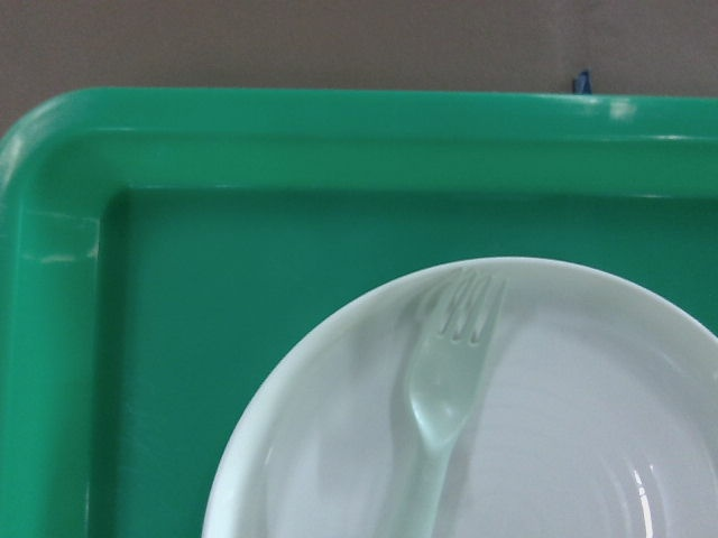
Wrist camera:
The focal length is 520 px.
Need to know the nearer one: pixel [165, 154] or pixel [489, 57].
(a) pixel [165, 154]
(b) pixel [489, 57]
(a)
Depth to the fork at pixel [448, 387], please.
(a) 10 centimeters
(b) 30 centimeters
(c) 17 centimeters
(c)
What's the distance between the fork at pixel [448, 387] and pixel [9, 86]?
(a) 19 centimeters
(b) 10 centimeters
(a)
